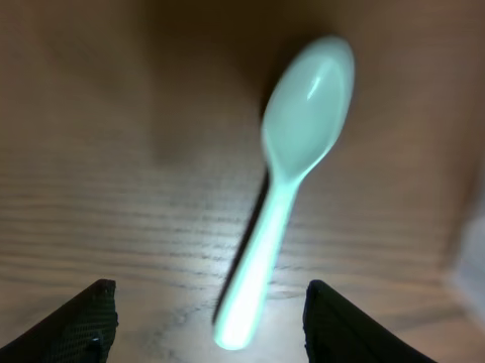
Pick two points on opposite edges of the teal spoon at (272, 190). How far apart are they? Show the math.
Actual span ≈ 15.0 cm
Opposite edges: (214, 327), (338, 38)
Span in the image = √((338 - 214)² + (327 - 38)²) = 314 px
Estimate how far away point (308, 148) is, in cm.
13.3
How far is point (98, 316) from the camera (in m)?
0.08
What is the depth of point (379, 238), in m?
0.16
